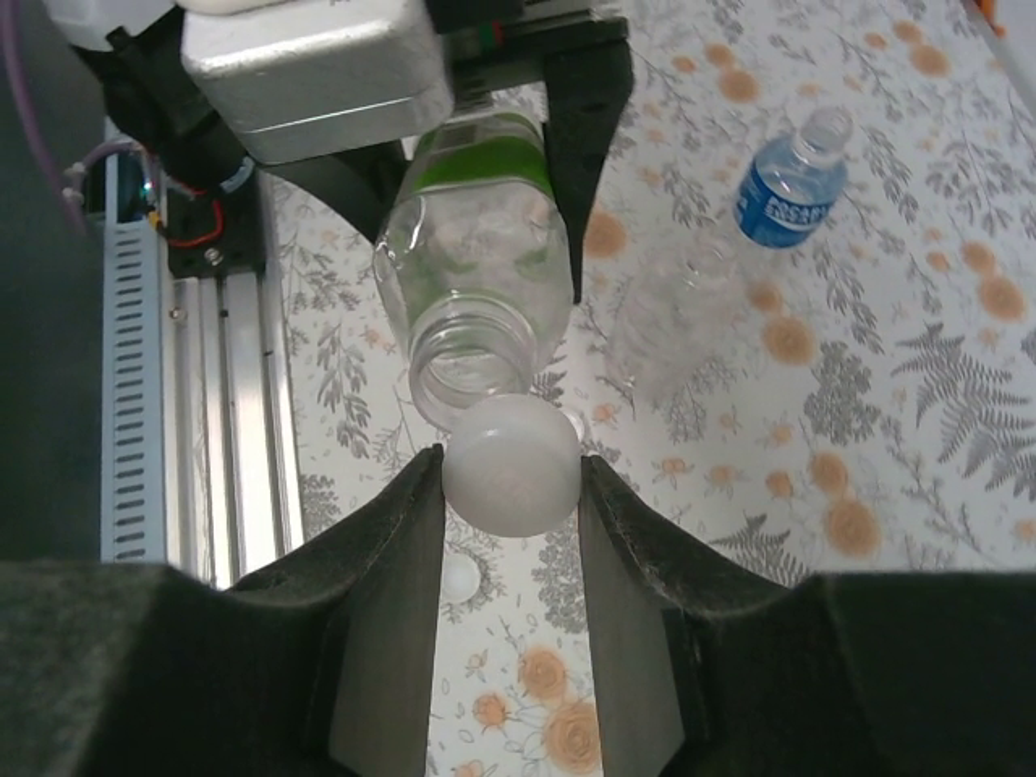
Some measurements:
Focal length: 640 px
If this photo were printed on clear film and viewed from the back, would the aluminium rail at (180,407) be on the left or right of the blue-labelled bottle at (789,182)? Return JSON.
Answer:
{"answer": "right"}
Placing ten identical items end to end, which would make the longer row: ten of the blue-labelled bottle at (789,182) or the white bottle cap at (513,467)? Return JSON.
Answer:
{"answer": "the blue-labelled bottle"}
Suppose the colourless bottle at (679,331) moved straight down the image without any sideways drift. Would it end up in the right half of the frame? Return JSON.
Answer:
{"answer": "yes"}
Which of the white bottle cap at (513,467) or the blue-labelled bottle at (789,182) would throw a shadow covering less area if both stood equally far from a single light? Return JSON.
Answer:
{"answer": "the white bottle cap"}
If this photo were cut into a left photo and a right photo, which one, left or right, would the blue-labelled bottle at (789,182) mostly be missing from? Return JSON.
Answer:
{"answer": "left"}
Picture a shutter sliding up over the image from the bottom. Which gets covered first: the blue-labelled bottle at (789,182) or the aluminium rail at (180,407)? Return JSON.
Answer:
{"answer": "the aluminium rail"}
